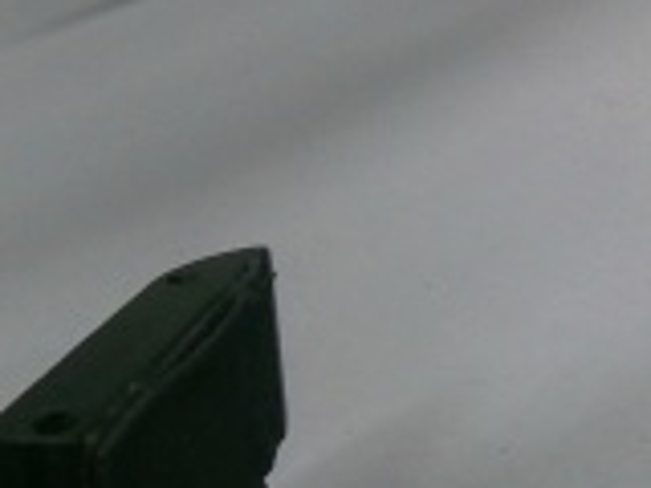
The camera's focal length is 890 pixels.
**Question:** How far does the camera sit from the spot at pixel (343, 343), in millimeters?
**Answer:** About 141 millimeters.

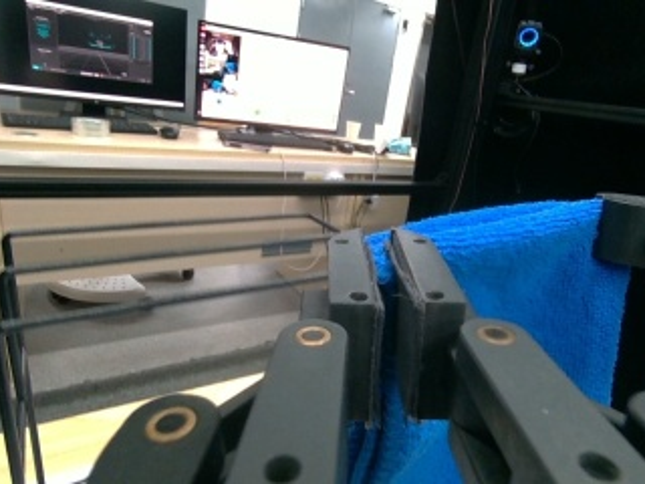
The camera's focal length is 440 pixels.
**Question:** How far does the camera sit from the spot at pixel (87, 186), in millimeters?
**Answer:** About 955 millimeters.

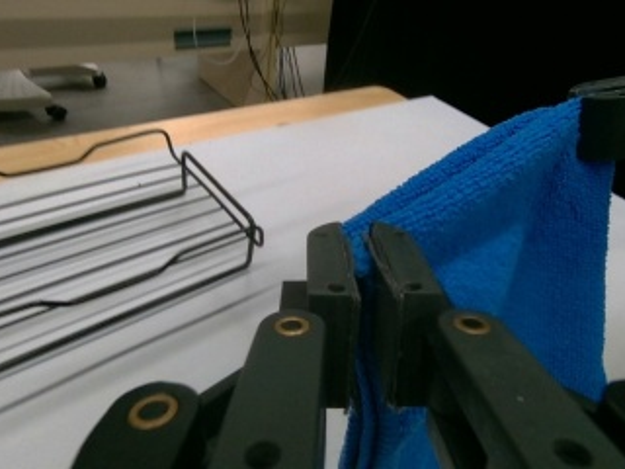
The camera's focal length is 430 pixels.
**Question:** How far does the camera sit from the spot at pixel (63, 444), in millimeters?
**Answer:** About 210 millimeters.

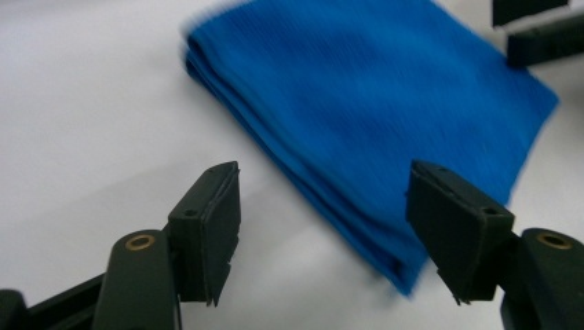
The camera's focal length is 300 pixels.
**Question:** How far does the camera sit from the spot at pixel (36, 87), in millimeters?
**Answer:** About 126 millimeters.

